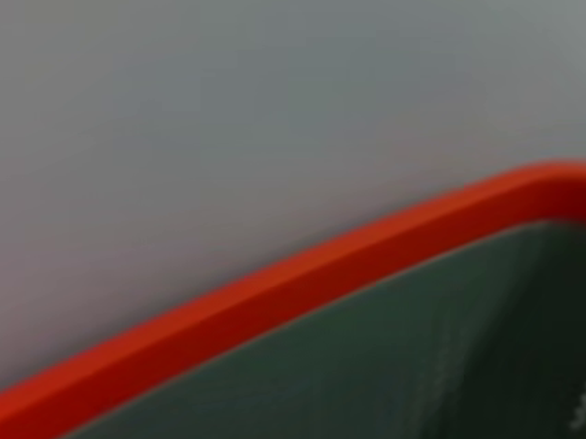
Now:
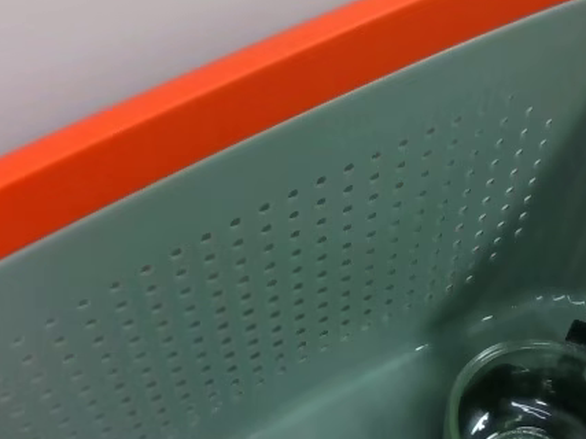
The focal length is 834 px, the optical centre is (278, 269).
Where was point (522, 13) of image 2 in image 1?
[435, 255]
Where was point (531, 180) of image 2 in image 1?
[458, 374]
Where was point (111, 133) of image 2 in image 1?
[118, 364]
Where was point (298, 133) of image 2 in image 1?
[262, 352]
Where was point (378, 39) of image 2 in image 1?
[322, 282]
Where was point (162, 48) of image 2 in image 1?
[157, 283]
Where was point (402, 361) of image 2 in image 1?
out of view
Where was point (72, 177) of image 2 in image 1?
[86, 397]
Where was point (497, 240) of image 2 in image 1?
[436, 419]
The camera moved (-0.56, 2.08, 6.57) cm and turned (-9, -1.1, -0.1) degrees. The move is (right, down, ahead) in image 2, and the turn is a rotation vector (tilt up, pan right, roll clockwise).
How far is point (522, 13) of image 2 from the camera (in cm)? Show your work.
Same point in image 1: (435, 255)
Lens distortion: small
Without the rotation = (435, 255) rotated by (9, 1.1, 0.1) degrees = (454, 122)
Parallax in y = 122 - 13 = 109 px
Pixels from centre = 122 - 269 = -147 px
Depth = (focal length · move down - pixels from centre · move ahead) / parallax = (834 · 2.08 - (-147) · 6.57) / 109 = (1734.72 - (-965.79)) / 109 = 2700.51 / 109 = 24.8 cm
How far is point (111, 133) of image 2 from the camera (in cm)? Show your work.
Same point in image 1: (118, 364)
Lens distortion: small
Without the rotation = (118, 364) rotated by (9, 1.1, 0.1) degrees = (135, 232)
Parallax in y = 232 - 133 = 99 px
Pixels from centre = 232 - 269 = -37 px
Depth = (focal length · move down - pixels from centre · move ahead) / parallax = (834 · 2.08 - (-37) · 6.57) / 99 = (1734.72 - (-243.09)) / 99 = 1977.81 / 99 = 20.0 cm
